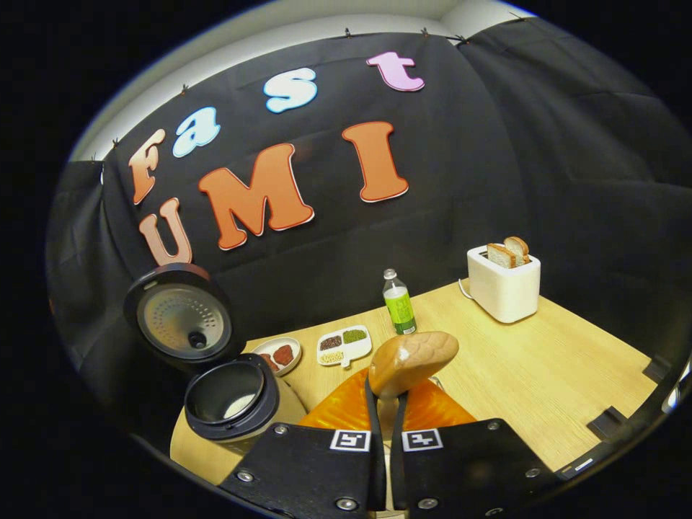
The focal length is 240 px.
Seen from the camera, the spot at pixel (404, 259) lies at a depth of 80.5 centimeters.
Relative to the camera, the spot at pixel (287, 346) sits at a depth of 69.9 centimeters.
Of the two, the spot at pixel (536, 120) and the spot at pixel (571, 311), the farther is the spot at pixel (571, 311).
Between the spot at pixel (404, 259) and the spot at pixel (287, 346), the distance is 53.0 centimeters.
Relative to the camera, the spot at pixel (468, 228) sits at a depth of 76.9 centimeters.
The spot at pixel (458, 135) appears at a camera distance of 66.3 centimeters.
